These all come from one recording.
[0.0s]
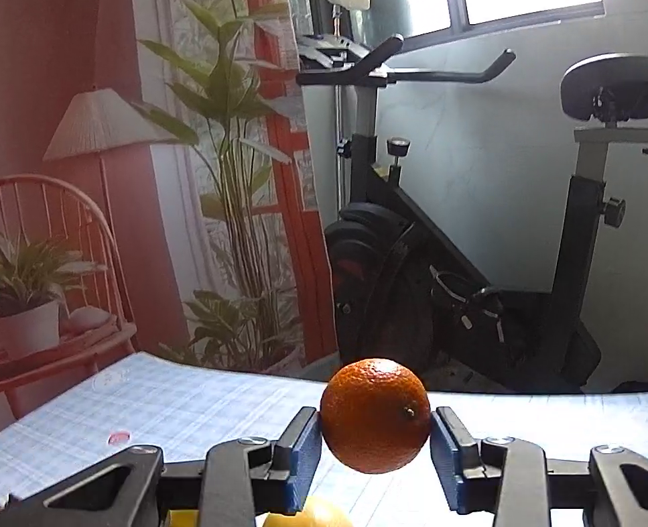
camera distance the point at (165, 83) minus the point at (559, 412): 58.2 cm
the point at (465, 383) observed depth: 122.4 cm
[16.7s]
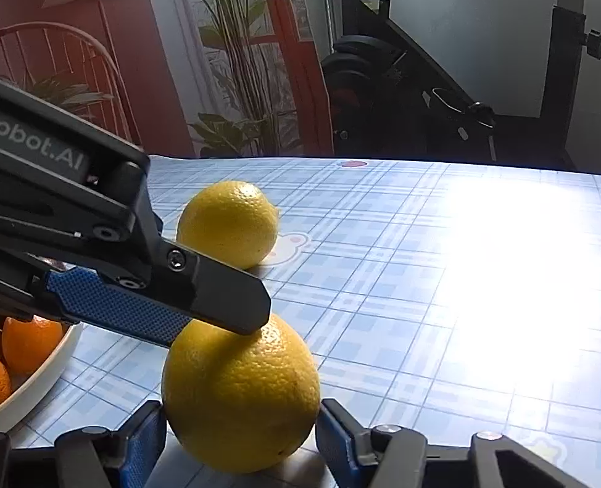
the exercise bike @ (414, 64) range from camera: 101.3 cm
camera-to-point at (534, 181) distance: 34.4 cm
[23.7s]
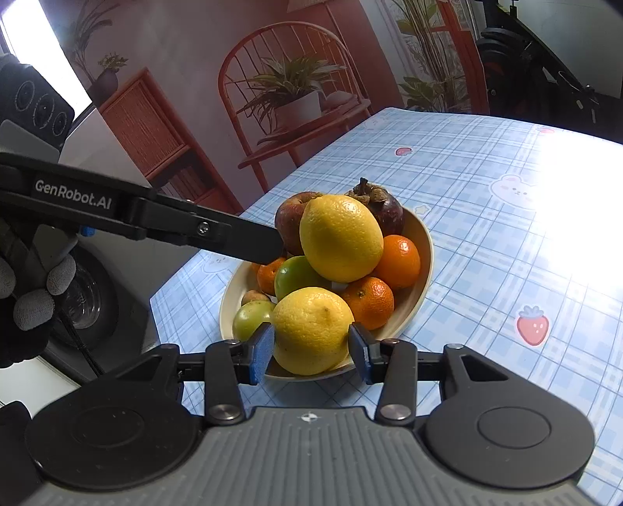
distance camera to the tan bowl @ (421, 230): 21.4 cm
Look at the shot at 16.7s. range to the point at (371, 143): 122.9 cm
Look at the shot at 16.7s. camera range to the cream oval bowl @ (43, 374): 18.5 cm
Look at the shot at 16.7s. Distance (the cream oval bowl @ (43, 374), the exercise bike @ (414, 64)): 103.8 cm
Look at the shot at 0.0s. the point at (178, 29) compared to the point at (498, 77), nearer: the point at (178, 29)
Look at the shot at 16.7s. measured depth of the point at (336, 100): 121.8 cm
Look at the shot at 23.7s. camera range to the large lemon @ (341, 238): 17.9 cm
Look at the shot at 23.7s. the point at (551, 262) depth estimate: 16.2 cm
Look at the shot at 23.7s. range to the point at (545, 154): 23.8 cm
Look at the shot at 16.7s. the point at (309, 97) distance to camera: 113.5 cm
